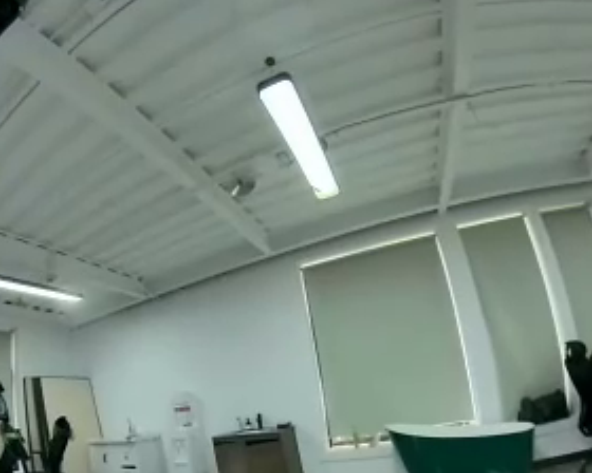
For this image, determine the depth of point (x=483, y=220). 143.9 inches
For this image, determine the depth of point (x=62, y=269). 126.4 inches
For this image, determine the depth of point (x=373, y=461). 112.7 inches
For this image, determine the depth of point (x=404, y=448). 93.2 inches
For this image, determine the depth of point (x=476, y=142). 119.4 inches
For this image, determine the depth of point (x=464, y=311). 130.5 inches
